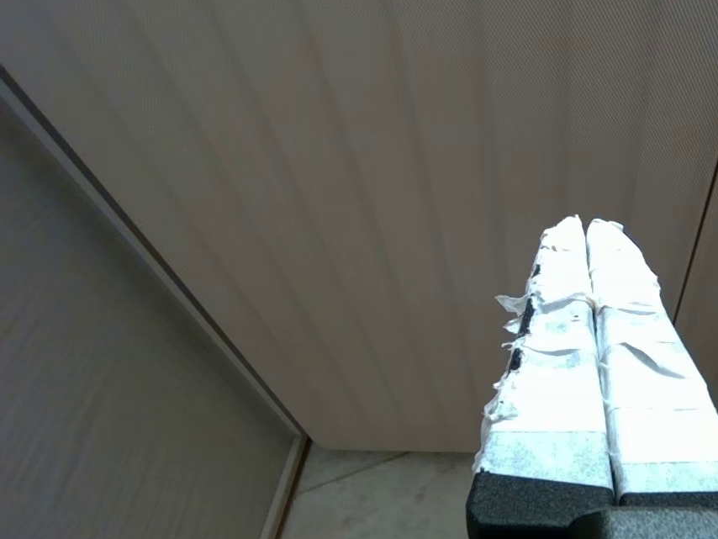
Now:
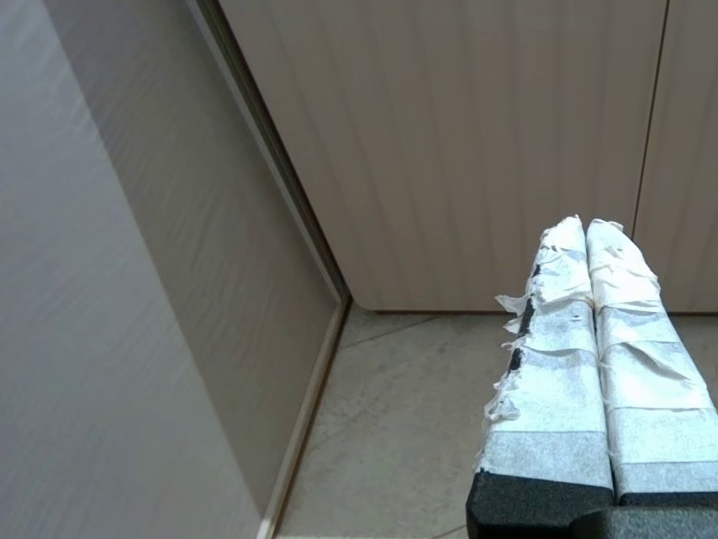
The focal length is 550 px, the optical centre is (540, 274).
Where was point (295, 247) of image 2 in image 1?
[234, 396]
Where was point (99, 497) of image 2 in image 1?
out of view
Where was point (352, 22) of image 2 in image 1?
[267, 180]
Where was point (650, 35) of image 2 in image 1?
[690, 199]
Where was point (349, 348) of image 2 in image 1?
[309, 492]
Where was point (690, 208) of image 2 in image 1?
out of view
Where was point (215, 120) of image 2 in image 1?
[98, 288]
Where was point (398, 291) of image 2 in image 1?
[365, 434]
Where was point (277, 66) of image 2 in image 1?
[173, 226]
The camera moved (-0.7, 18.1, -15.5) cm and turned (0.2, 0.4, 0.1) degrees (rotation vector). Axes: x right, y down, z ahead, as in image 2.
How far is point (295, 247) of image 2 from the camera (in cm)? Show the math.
In image 1: (234, 396)
Lens distortion: small
Without the rotation = (234, 396) rotated by (-0.2, -0.4, -0.1) degrees = (229, 399)
Disparity in y = 399 − 247 = 152 px
Pixels from centre = 399 − 274 = 125 px
Depth = (focal length × move down − pixels from centre × move ahead) ÷ disparity = (550 × 18.1 − 125 × (-15.5)) ÷ 152 = (9955 − (-1937.5)) ÷ 152 = 11892.5 ÷ 152 = 78.2 cm
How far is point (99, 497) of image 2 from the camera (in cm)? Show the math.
In image 1: out of view, so can't triangulate
Estimated depth ≈ 44.6 cm
